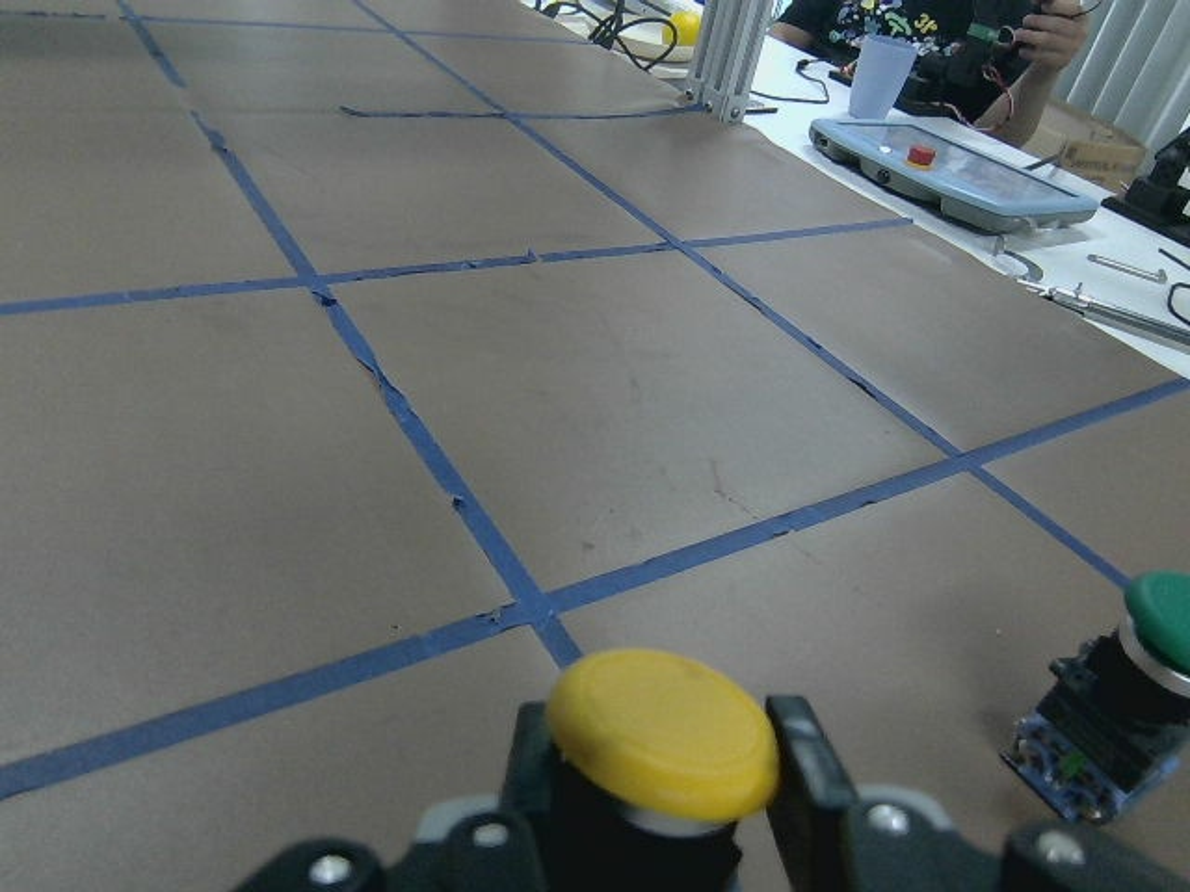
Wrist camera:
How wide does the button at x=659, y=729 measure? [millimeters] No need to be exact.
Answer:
37
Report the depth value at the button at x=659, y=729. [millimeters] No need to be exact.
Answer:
134
